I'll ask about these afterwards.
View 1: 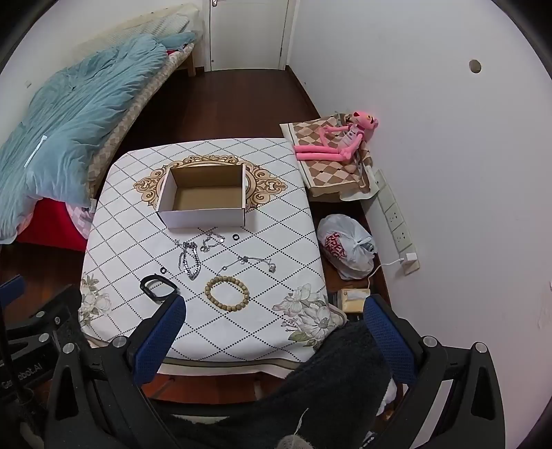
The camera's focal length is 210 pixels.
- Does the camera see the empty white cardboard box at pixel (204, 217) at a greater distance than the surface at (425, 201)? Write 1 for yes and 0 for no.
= 0
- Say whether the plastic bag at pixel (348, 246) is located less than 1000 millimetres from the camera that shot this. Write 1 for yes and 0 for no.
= 1
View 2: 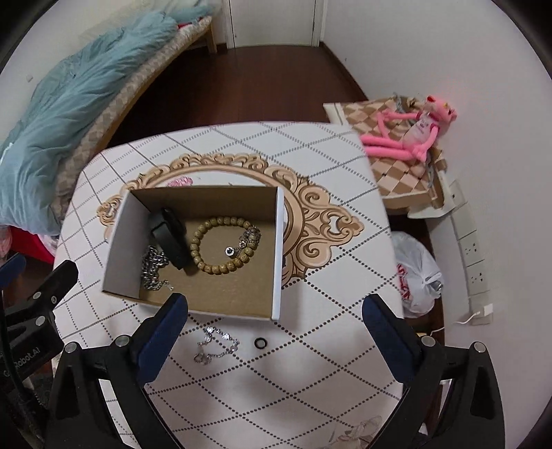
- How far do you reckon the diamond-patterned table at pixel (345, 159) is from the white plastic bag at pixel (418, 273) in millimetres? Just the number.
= 427
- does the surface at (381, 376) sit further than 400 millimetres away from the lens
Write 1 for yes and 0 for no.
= 0
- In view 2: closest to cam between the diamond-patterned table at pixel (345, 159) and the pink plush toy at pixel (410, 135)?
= diamond-patterned table
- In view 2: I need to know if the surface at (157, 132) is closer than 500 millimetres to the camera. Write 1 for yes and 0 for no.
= 0
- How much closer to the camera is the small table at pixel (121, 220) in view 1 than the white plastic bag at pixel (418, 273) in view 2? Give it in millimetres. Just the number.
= 71
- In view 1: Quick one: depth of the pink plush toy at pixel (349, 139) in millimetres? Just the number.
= 832
